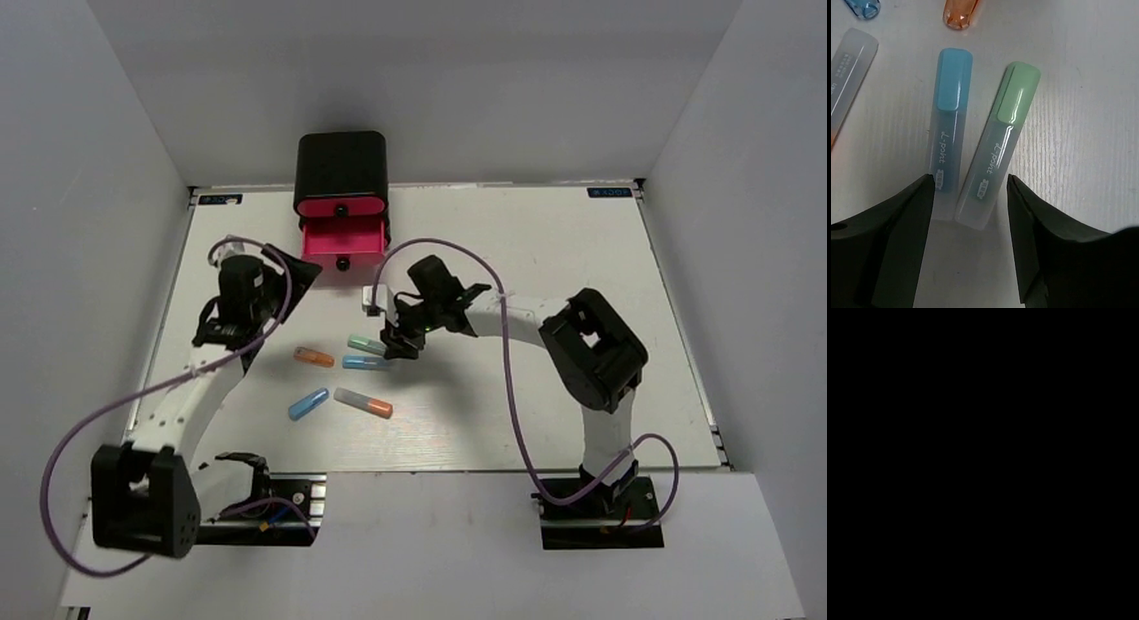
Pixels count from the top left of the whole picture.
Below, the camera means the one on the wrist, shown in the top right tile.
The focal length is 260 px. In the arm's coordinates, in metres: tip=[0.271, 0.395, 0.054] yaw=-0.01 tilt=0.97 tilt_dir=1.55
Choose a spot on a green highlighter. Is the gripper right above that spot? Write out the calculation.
Green highlighter: pixel (997, 145)
Where the gripper would land: (971, 180)
Gap right in the picture ~ 0.018 m
Gap up in the picture ~ 0.024 m
Picture right, in the arm's axes = (cos(yaw), sin(yaw)) = (cos(-0.01), sin(-0.01)) = (1.000, -0.010)
Picture up, in the arm's axes = (-sin(yaw), cos(yaw)) = (0.010, 1.000)
Move = gap right * picture right + gap up * picture up = 0.018 * (1.000, -0.010) + 0.024 * (0.010, 1.000) = (0.018, 0.024) m
Target = tip + move = (0.271, 0.395) + (0.018, 0.024) = (0.289, 0.419) m
Length of the move = sqrt(0.018**2 + 0.024**2) = 0.030 m
Lined up (within 0.02 m)? 0.030 >= 0.02, so no
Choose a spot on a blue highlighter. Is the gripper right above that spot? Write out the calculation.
Blue highlighter: pixel (946, 119)
Where the gripper would land: (971, 180)
Gap right in the picture ~ -0.017 m
Gap up in the picture ~ 0.041 m
Picture right, in the arm's axes = (cos(yaw), sin(yaw)) = (cos(-0.01), sin(-0.01)) = (1.000, -0.010)
Picture up, in the arm's axes = (-sin(yaw), cos(yaw)) = (0.010, 1.000)
Move = gap right * picture right + gap up * picture up = -0.017 * (1.000, -0.010) + 0.041 * (0.010, 1.000) = (-0.017, 0.041) m
Target = tip + move = (0.271, 0.395) + (-0.017, 0.041) = (0.254, 0.436) m
Length of the move = sqrt((-0.017)**2 + 0.041**2) = 0.044 m
Lined up (within 0.02 m)? 0.044 >= 0.02, so no
